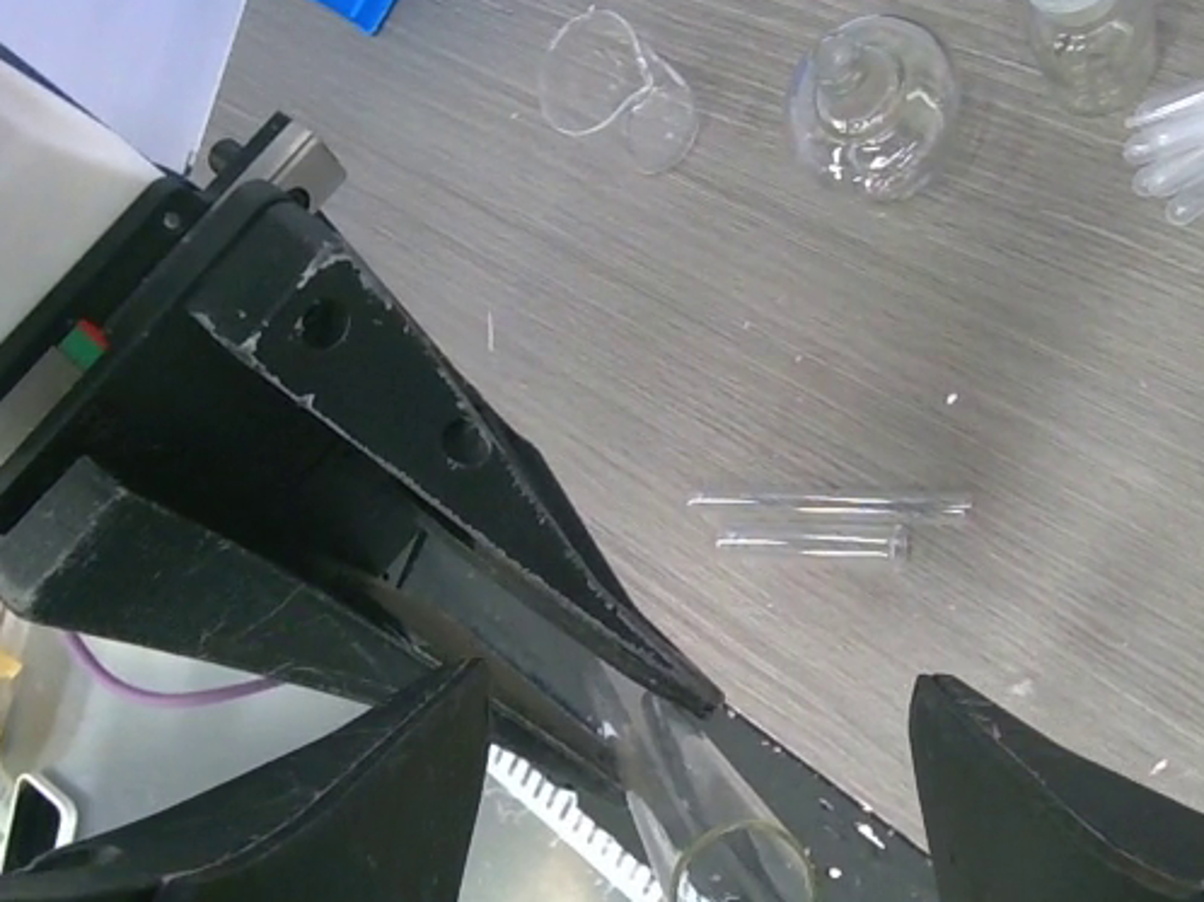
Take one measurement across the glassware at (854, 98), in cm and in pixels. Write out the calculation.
Physical span: about 7.0 cm
Opposite edges: (794, 78), (947, 129)
Span in the image = sqrt((947 - 794)^2 + (129 - 78)^2) = 161 px
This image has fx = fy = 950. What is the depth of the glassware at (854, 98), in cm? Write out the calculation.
Depth = focal length * physical span / span in the image = 950 * 7.0 / 161 = 41.3 cm
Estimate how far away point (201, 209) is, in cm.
13.5
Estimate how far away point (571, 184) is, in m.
0.53
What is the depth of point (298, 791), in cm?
8.9
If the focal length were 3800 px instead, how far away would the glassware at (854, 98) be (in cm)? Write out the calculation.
Depth = focal length * physical span / span in the image = 3800 * 7.0 / 161 = 165.2 cm
